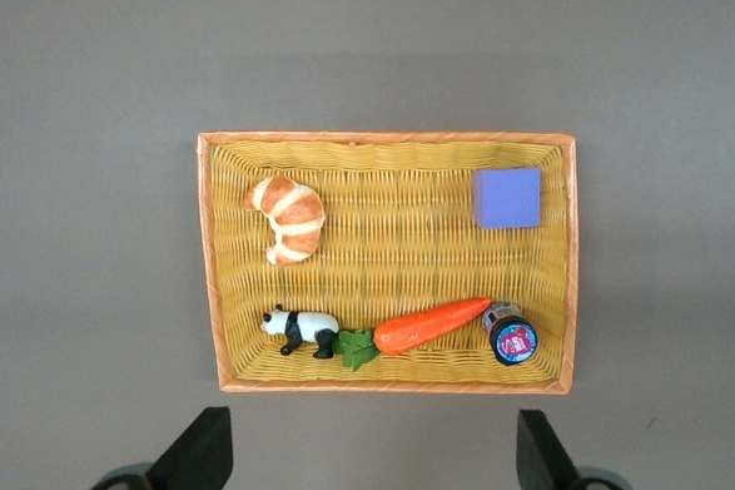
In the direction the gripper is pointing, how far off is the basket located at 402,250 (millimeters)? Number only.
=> 419
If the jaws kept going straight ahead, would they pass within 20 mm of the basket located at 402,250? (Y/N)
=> N
